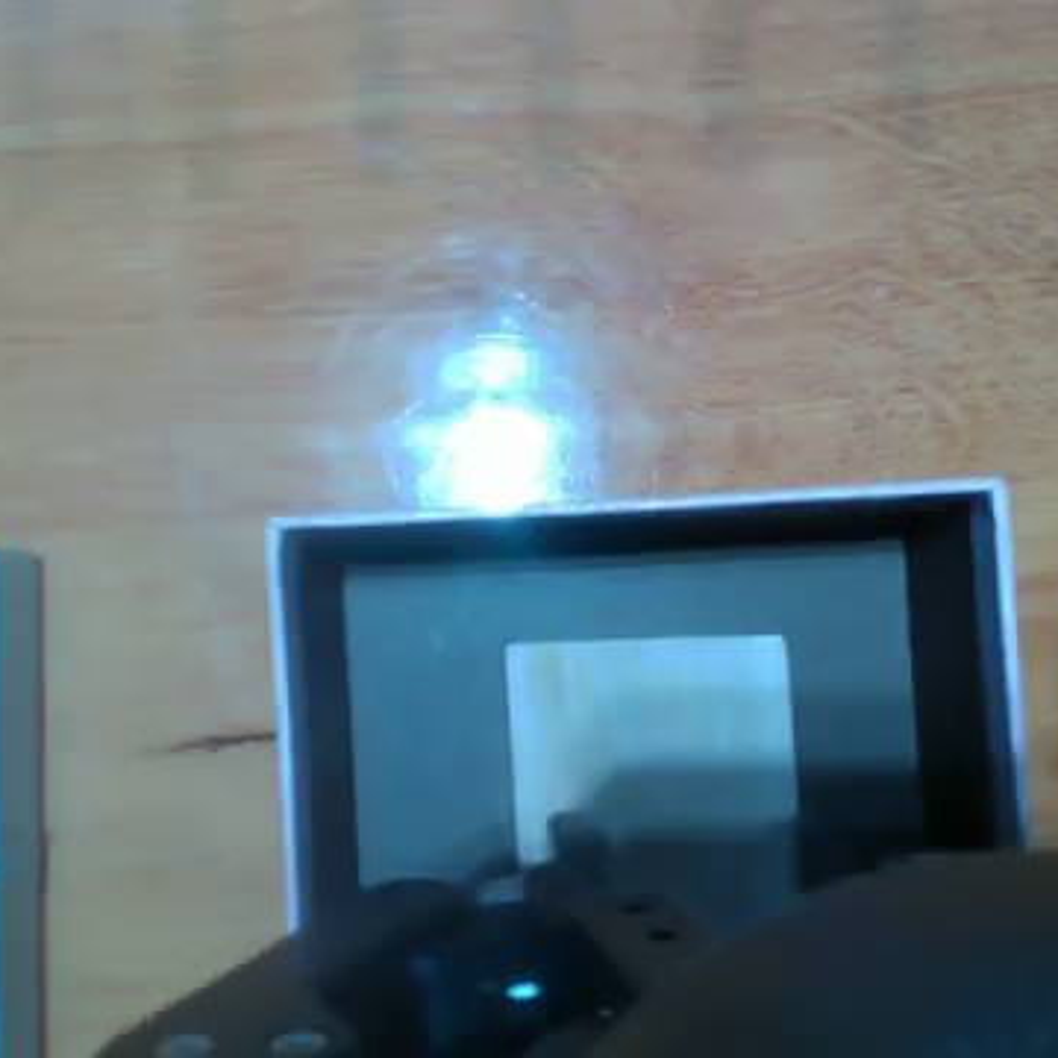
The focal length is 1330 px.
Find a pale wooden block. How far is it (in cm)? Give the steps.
Pixel: (650, 718)
Opposite edges: (511, 755), (790, 740)
Size in pixels = √((790 − 511)² + (755 − 740)²) = 279 px
Real size ≈ 7.6 cm
Distance = focal length × real size ÷ size in pixels = 1330 × 7.6 ÷ 279 = 36.2 cm
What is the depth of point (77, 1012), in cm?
36.7
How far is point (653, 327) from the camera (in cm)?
38.0
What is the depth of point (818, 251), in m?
0.380
